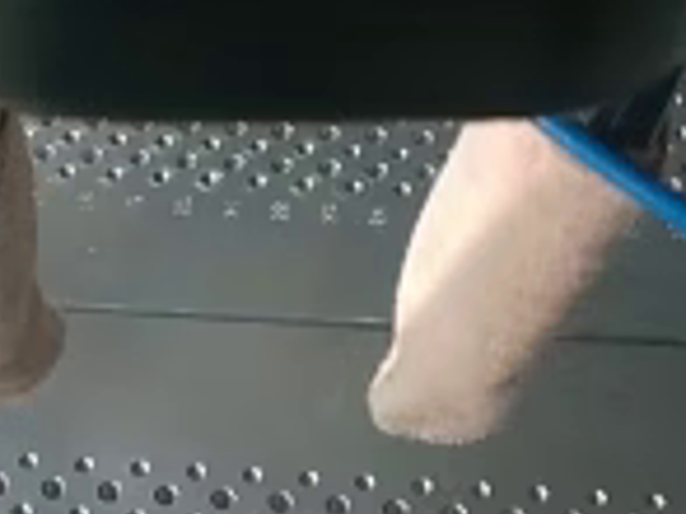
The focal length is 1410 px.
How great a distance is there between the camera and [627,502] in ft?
1.685

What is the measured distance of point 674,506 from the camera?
1.690 feet

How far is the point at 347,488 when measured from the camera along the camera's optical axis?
0.502m

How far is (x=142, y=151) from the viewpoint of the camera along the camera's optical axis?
592mm

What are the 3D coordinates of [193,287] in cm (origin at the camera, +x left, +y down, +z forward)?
(5.8, 1.2, 55.0)

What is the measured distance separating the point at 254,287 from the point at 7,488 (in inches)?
5.02

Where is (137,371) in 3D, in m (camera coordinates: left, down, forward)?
(0.076, 0.043, 0.523)

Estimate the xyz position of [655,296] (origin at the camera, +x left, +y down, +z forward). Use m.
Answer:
(-0.120, 0.015, 0.575)

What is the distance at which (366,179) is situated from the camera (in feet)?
1.954

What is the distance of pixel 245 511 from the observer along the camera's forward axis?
1.611 feet

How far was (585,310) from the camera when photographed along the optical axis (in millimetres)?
567

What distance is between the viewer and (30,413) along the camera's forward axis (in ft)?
1.657

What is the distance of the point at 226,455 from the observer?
0.504 m

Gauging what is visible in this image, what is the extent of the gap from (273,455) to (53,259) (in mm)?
121
